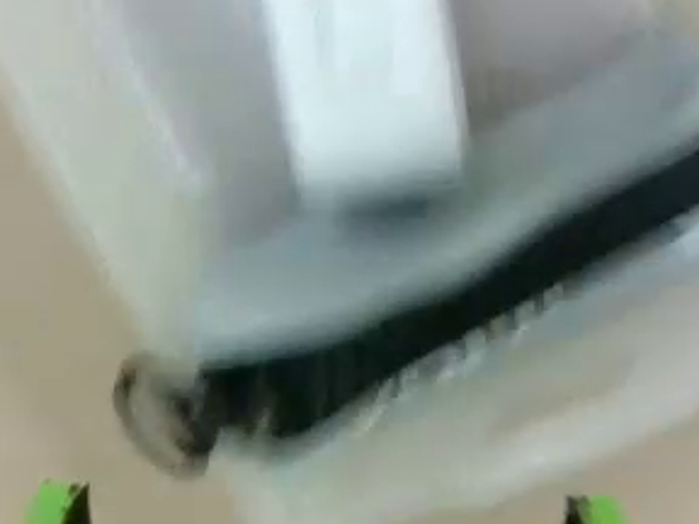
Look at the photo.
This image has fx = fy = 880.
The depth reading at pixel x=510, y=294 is 20.9 cm.
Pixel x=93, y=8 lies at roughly 31.0 cm from the camera.
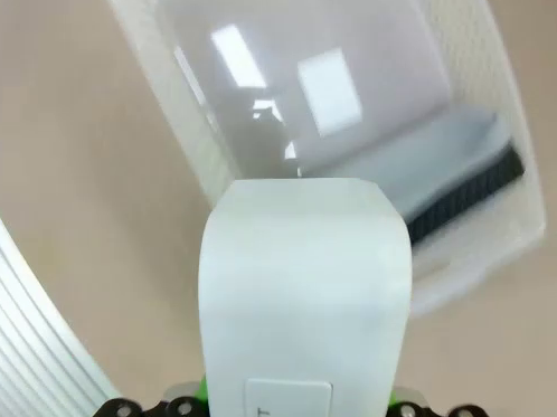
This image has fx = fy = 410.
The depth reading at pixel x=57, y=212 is 31.3 cm.
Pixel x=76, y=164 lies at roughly 30.6 cm from the camera.
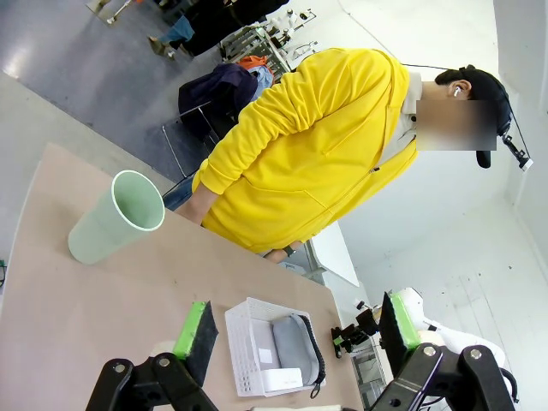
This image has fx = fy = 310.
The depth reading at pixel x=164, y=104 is 257.9 cm.
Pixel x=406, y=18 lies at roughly 352.6 cm from the camera.
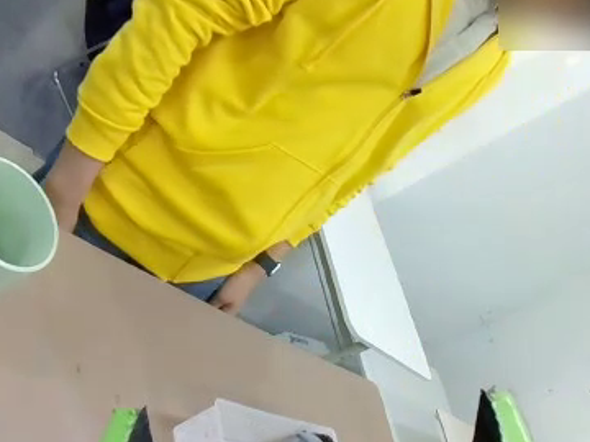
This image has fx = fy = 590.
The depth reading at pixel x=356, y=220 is 191.1 cm.
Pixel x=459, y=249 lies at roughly 332.5 cm from the camera.
